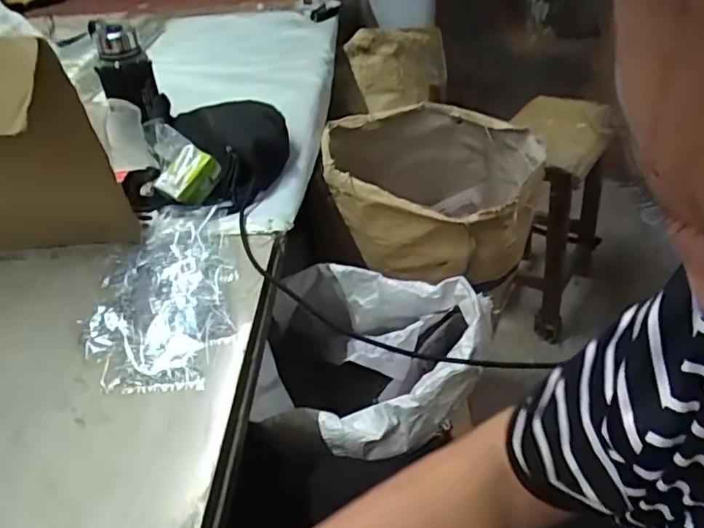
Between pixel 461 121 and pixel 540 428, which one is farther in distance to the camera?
pixel 461 121

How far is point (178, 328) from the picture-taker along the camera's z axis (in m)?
0.560

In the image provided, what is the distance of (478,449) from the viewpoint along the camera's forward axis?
0.393 metres

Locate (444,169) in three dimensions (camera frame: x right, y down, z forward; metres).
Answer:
(0.190, -0.193, 1.183)

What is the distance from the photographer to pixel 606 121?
136.6cm

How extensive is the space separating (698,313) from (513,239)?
0.664m

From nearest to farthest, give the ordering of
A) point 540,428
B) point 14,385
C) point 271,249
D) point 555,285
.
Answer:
point 540,428, point 14,385, point 271,249, point 555,285

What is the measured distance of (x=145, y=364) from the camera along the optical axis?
53.5cm

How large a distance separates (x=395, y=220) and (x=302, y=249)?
222 mm

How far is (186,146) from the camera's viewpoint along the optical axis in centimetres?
76.8

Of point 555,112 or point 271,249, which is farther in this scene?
point 555,112

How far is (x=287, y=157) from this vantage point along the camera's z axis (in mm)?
830

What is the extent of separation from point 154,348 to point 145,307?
6.0 centimetres

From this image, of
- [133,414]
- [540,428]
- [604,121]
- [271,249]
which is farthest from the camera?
[604,121]

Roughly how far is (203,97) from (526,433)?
118.5 centimetres

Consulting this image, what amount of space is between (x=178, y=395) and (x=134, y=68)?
0.669 meters

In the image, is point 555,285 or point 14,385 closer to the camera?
point 14,385

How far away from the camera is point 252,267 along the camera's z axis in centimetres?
65.9

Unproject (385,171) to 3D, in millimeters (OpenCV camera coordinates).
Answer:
(64, -181, 1124)

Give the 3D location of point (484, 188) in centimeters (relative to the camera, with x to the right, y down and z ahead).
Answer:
(27.8, -15.9, 120.7)

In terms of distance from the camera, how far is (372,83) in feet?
5.374

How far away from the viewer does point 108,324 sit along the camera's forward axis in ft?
1.912

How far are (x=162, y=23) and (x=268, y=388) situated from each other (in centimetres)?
133.2
